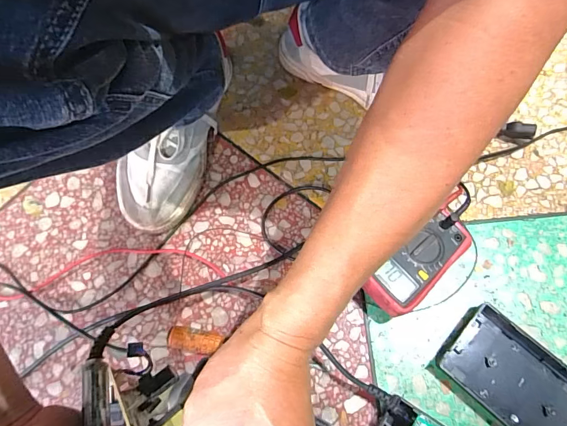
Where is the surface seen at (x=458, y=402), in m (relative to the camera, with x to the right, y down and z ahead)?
(0.184, 0.199, 0.376)

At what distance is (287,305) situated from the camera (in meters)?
0.219

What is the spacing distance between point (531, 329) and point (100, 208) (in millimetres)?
523

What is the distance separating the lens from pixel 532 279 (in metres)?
0.415

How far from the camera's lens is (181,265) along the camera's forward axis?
0.447 meters

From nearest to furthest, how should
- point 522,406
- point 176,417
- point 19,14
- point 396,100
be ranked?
point 19,14 → point 396,100 → point 176,417 → point 522,406

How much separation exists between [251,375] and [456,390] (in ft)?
0.917

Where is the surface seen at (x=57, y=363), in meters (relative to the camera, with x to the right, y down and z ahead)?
(-0.240, 0.161, 0.417)

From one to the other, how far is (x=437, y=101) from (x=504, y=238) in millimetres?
322

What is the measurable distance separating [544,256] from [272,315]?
1.238 ft

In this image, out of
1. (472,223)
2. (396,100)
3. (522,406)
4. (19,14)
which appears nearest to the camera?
(19,14)

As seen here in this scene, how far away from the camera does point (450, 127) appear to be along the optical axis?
0.188 meters

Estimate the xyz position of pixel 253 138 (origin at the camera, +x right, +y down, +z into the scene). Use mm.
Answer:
(-39, -97, 500)

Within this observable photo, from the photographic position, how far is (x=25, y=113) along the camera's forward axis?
13.4 cm

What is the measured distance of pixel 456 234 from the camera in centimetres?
40.3

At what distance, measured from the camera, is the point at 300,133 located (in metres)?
0.499

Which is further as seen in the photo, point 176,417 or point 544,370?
point 544,370

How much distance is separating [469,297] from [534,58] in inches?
12.07

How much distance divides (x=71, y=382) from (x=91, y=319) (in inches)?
2.57

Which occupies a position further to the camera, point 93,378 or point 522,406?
point 522,406

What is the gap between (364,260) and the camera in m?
0.213

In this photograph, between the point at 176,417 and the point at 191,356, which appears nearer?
the point at 176,417

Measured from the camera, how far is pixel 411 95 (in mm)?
193
